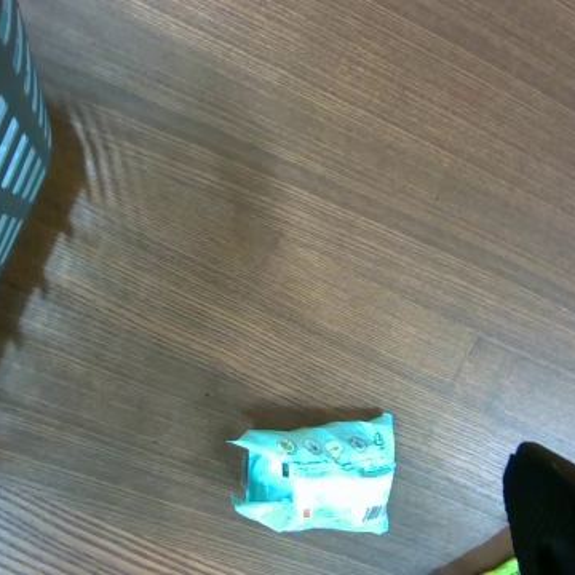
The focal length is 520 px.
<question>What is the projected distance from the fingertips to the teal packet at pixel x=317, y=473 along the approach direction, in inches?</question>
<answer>For the fingertips to be even with the teal packet at pixel x=317, y=473, the arm must advance 6.4 inches.</answer>
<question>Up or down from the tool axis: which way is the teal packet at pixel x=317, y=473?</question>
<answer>For pointing at the teal packet at pixel x=317, y=473, the required vertical shift in the gripper's own frame is down.</answer>
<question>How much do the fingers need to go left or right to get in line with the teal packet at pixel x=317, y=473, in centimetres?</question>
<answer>The arm's lateral step to align the jaws with the teal packet at pixel x=317, y=473 is 4.0 centimetres to the right.</answer>
